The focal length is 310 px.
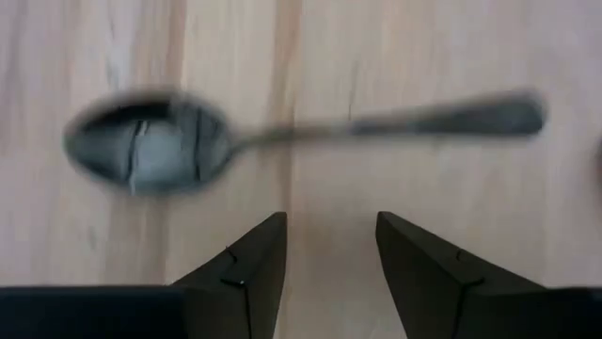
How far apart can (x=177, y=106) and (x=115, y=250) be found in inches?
2.32

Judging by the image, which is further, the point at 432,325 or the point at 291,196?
the point at 291,196

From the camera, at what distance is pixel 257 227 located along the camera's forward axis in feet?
0.292

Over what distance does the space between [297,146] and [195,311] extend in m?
0.083

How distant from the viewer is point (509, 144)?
112mm

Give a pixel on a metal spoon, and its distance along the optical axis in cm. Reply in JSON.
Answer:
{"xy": [281, 132], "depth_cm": 11.5}

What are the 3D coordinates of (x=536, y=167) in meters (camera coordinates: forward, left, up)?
(0.110, -0.086, 0.001)

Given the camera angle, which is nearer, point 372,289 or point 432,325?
point 432,325

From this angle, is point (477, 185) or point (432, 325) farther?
point (477, 185)

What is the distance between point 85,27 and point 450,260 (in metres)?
0.155

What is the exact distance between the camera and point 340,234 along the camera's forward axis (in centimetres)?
11.0

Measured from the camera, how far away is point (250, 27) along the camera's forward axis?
12.0 cm

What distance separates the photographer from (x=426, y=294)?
2.83 inches

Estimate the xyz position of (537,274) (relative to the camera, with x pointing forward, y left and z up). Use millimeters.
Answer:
(106, -83, -37)

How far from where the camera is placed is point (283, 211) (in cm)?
11.2

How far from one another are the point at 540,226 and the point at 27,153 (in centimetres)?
19.6

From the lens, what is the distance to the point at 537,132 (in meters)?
0.112

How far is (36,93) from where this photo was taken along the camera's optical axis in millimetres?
120
